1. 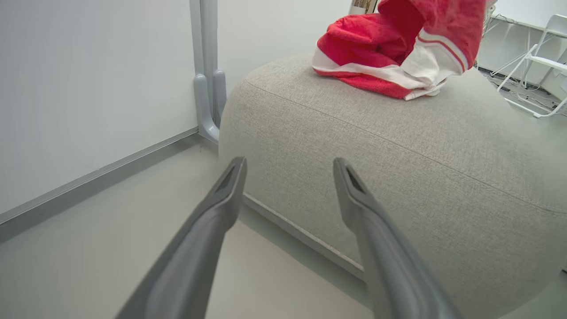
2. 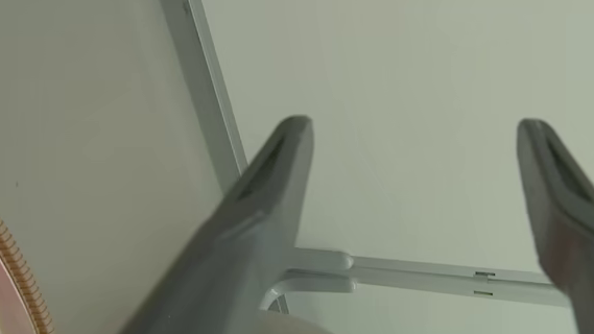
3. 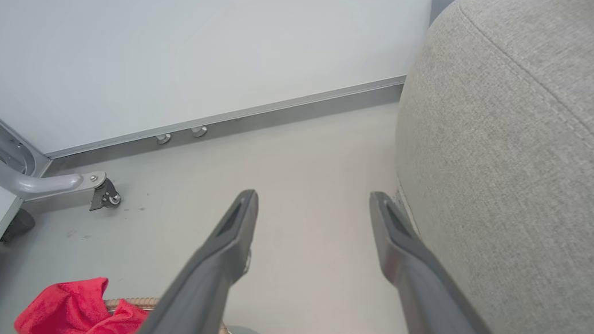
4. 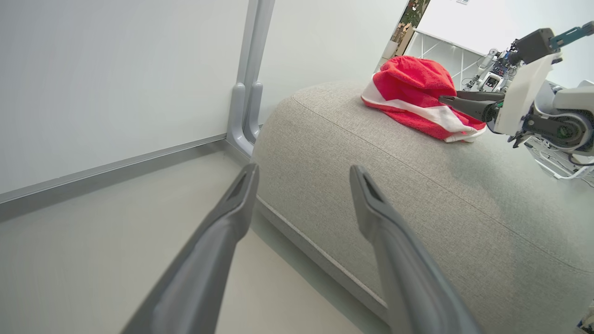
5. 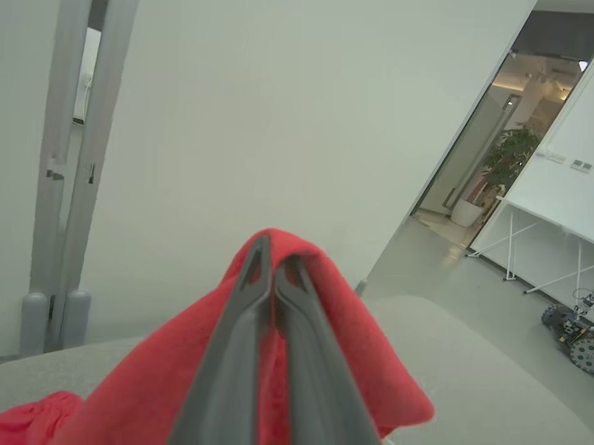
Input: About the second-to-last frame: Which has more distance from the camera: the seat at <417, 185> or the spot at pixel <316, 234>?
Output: The spot at pixel <316, 234>
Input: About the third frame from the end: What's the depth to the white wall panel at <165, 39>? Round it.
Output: Roughly 51cm
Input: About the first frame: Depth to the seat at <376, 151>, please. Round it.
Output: Roughly 28cm
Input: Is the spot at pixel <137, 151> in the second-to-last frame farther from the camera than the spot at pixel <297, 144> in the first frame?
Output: Yes
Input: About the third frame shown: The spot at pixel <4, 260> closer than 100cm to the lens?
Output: Yes
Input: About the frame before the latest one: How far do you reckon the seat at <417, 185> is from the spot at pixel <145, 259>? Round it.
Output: Roughly 49cm
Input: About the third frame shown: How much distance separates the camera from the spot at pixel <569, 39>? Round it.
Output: Roughly 16cm
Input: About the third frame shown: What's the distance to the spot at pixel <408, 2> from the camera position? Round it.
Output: Roughly 48cm
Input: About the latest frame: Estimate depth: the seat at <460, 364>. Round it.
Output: Roughly 67cm
